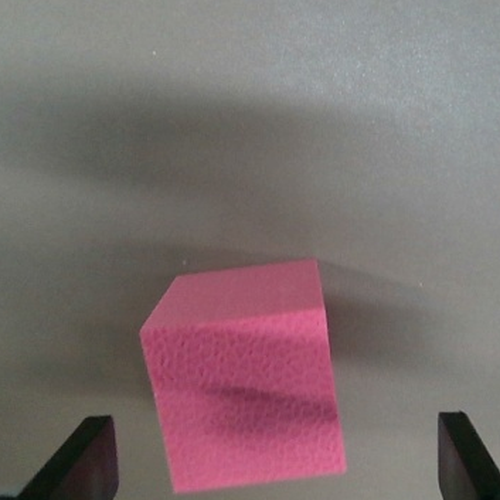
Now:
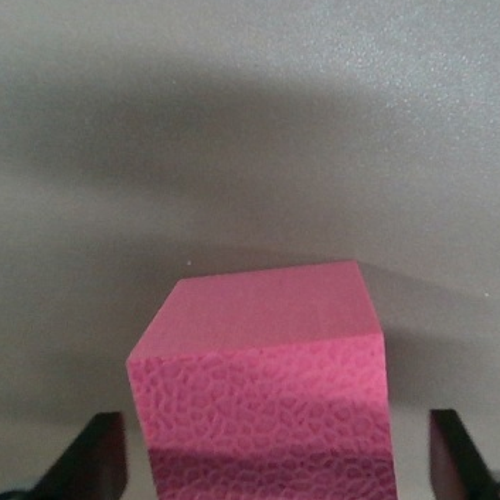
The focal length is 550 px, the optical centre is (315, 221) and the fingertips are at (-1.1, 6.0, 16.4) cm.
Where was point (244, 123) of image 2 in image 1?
[230, 139]
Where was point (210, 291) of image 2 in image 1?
[201, 281]
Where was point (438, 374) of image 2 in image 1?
[384, 348]
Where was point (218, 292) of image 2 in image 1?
[206, 282]
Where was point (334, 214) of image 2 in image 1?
[301, 220]
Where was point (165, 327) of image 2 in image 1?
[167, 307]
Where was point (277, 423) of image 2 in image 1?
[250, 375]
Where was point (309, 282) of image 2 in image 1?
[277, 275]
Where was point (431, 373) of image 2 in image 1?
[378, 347]
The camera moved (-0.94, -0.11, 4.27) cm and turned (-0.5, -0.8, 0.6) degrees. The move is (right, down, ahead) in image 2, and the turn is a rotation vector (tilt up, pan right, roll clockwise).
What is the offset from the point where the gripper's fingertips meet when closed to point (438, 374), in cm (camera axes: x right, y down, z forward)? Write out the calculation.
Match in image 1: (384, 348)
Lens distortion: small
With the camera's turn undone = (384, 348) rotated by (0.5, 0.8, -0.6) degrees = (393, 342)
Disparity in x = 393 - 438 = -45 px
Pixels from centre = 393 - 315 = 78 px
Depth = (focal length × move right - pixels from centre × move ahead) / disparity = (550 × (-0.94) - 78 × 4.27) / (-45) = (-517 - 333.06) / (-45) = -850.06 / (-45) = 18.9 cm
Right of the camera = (x - centre x) × depth / focal length = (438 - 315) × 18.9 / 550 = 4.2 cm
Down from the camera = (y - centre y) × depth / focal length = (374 - 221) × 18.9 / 550 = 5.3 cm
From the fingertips = (right, down, depth) - fingertips = (4.2, 5.3, 18.9) - (-1.1, 6.0, 16.4) = (5.3, -0.7, 2.5) cm
Between the fingers? no
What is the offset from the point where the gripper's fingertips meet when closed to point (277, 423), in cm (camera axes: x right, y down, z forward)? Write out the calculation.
Match in image 1: (250, 375)
Lens distortion: small
With the camera's turn undone = (250, 375) rotated by (0.5, 0.8, -0.6) degrees = (260, 370)
Disparity in y = 370 - 423 = -53 px
Pixels from centre = 370 - 221 = 149 px
Depth = (focal length × move down - pixels from centre × move ahead) / disparity = (550 × (-0.11) - 149 × 4.27) / (-53) = (-60.5 - 636.23) / (-53) = -696.73 / (-53) = 13.1 cm
Right of the camera = (x - centre x) × depth / focal length = (277 - 315) × 13.1 / 550 = -0.9 cm
Down from the camera = (y - centre y) × depth / focal length = (423 - 221) × 13.1 / 550 = 4.8 cm
From the fingertips = (right, down, depth) - fingertips = (-0.9, 4.8, 13.1) - (-1.1, 6.0, 16.4) = (0.2, -1.2, -3.3) cm
Between the fingers? maybe
